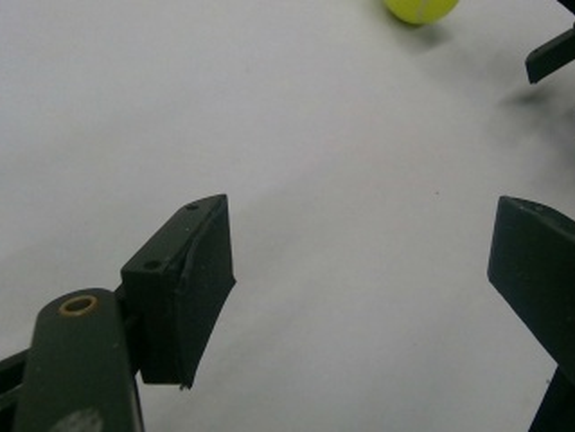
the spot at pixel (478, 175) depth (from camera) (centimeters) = 25.5
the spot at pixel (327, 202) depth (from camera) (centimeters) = 21.4
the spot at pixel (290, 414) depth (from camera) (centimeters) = 16.1
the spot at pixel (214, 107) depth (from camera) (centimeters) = 22.4
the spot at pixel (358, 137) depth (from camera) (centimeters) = 24.2
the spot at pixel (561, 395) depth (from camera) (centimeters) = 19.2
